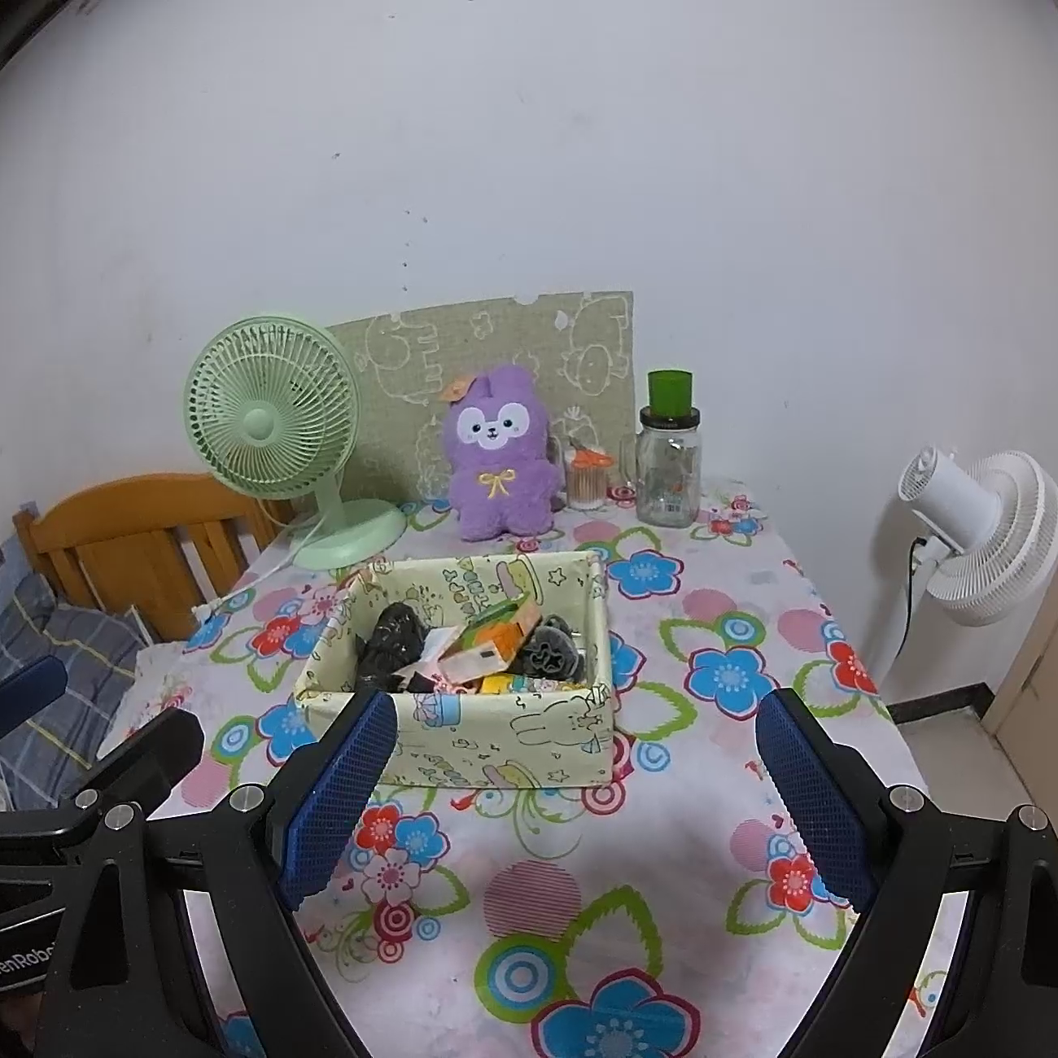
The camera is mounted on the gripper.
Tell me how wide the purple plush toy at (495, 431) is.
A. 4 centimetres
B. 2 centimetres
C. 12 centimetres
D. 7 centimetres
C
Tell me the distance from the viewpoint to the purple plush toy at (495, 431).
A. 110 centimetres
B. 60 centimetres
B
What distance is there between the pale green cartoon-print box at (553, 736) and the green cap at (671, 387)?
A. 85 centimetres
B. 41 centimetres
B
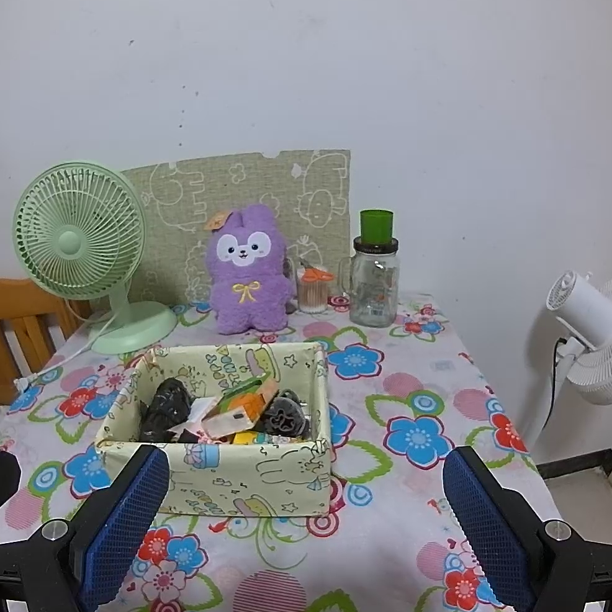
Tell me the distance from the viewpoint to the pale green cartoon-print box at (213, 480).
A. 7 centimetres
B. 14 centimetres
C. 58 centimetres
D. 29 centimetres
D
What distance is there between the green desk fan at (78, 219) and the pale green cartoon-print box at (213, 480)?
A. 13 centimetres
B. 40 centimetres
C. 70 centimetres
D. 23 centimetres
B
